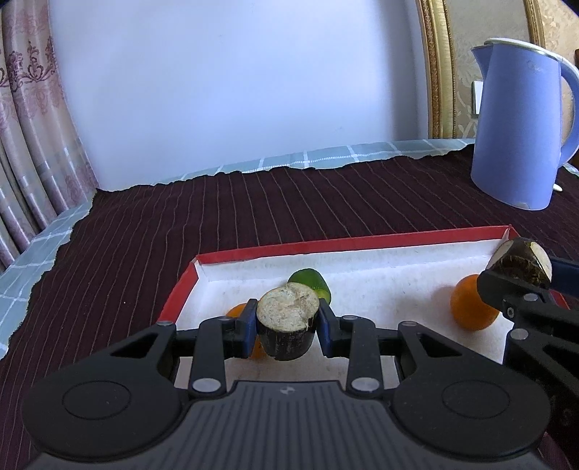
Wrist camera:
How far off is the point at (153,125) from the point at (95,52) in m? ~0.387 m
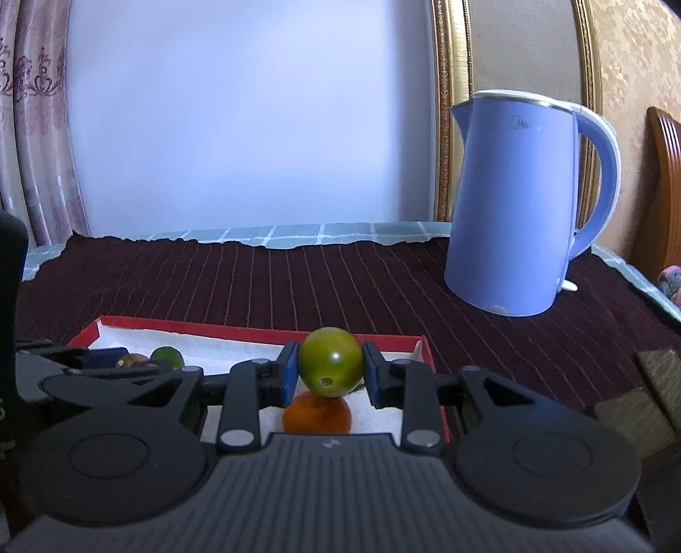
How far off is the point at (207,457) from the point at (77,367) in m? ~0.157 m
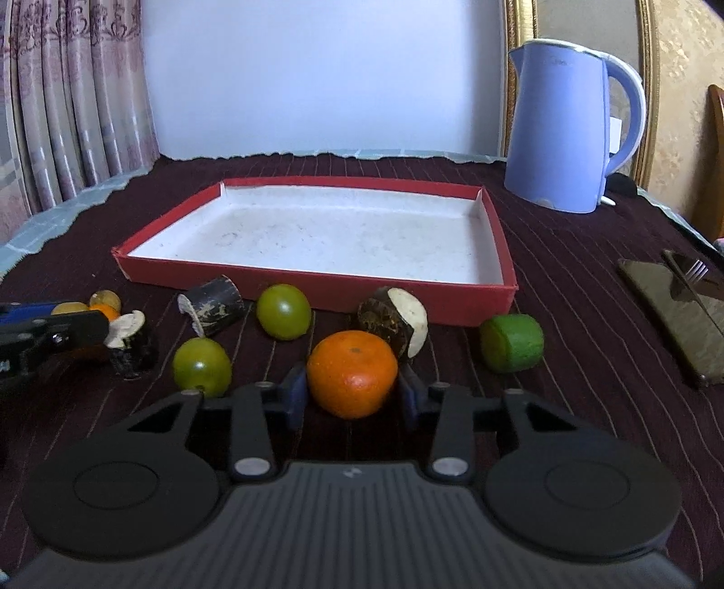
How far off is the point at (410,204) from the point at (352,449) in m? ~0.270 m
